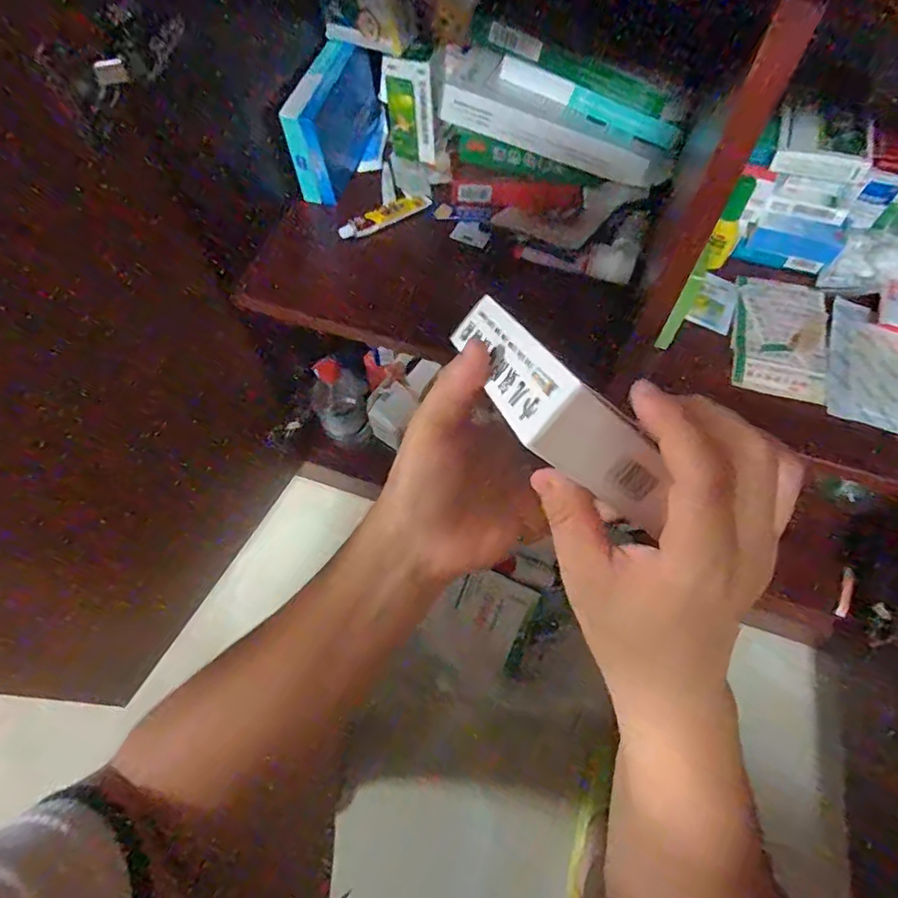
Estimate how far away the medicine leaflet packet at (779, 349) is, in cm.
53.4
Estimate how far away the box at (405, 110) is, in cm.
61.3
